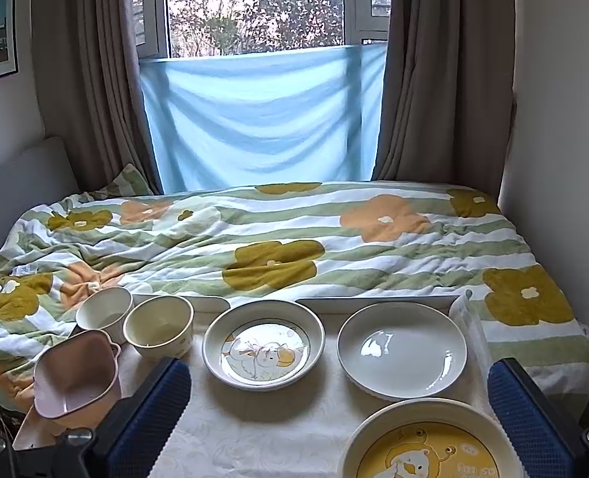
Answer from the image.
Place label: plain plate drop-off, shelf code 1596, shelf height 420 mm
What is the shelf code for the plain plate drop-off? The shelf code is 1596.
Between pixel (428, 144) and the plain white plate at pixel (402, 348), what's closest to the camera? Should be the plain white plate at pixel (402, 348).
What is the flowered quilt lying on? The bed
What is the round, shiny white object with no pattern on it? A plate
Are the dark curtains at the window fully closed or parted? Parted
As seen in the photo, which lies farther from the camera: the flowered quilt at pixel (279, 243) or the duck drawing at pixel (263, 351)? The flowered quilt.
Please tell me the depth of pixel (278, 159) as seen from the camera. It's roughly 159.6 centimeters from the lens.
